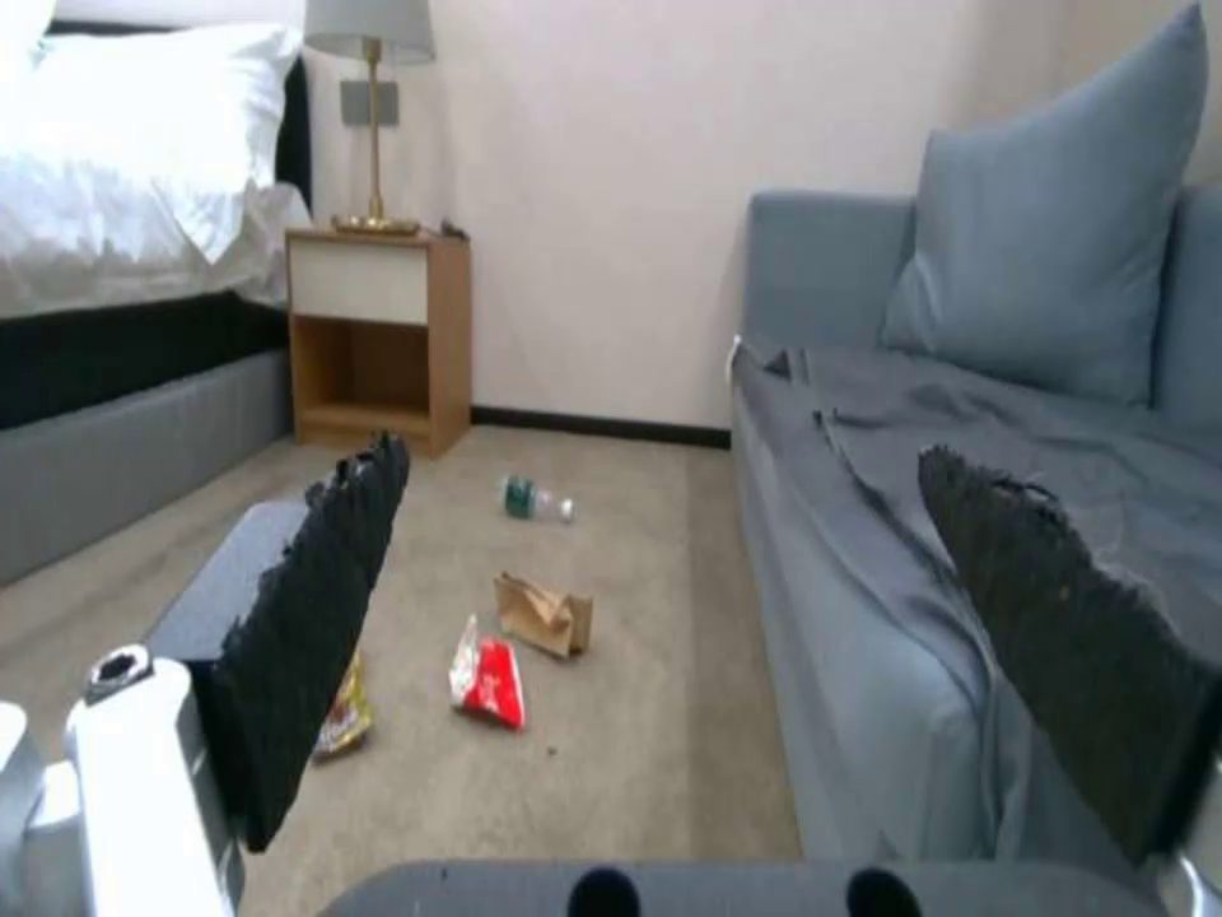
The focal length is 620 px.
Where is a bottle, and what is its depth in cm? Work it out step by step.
Position in the image: (523, 501)
Endpoints: (499, 495), (574, 502)
Size in the image = √((574 − 499)² + (502 − 495)²) = 75 px
Physical size ≈ 17.0 cm
Distance from the camera = focal length × physical size ÷ size in the image = 620 × 17.0 ÷ 75 = 140.5 cm
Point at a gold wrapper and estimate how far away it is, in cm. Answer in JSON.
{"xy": [350, 717], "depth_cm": 80.9}
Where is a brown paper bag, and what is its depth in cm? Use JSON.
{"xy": [554, 622], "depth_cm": 95.1}
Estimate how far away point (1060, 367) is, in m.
1.114
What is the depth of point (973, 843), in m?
0.386
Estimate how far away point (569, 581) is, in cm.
118.7
